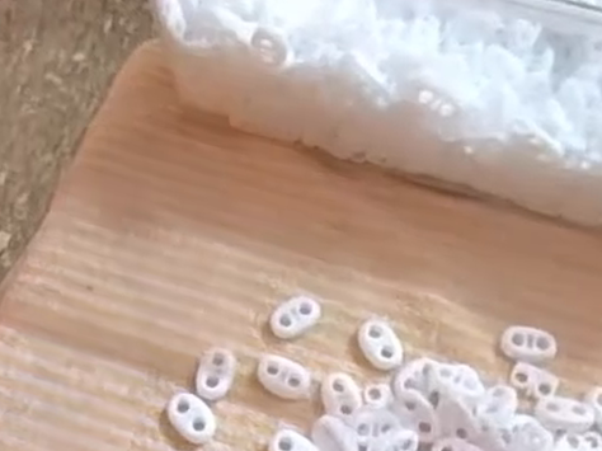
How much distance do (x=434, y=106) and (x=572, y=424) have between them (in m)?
0.139

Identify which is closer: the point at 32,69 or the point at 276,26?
the point at 276,26

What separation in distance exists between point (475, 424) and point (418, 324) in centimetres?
5.1

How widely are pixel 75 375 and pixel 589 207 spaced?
0.230m

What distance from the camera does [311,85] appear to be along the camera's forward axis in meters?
0.395

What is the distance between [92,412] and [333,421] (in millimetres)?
99

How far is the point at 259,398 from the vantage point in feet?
1.254

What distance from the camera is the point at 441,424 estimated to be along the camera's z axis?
0.375 meters

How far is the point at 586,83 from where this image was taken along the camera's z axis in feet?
1.368

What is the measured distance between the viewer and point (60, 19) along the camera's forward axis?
1.183 meters

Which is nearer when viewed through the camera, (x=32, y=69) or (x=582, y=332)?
(x=582, y=332)

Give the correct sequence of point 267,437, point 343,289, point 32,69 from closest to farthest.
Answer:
point 267,437
point 343,289
point 32,69

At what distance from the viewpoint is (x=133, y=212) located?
0.421 metres

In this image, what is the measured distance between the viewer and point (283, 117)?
0.417 metres

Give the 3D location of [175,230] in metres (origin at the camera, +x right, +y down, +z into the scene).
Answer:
(-0.058, 0.002, 0.421)

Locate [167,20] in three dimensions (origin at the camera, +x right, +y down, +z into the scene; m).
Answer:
(-0.057, -0.087, 0.388)

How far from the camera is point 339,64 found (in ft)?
1.262

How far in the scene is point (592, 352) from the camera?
405 millimetres

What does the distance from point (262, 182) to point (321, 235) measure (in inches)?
1.55

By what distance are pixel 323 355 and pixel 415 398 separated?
0.043 meters

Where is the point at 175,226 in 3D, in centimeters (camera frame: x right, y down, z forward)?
(-5.8, 0.1, 42.1)

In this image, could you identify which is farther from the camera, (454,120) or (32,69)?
(32,69)

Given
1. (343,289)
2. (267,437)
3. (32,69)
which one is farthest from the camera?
(32,69)
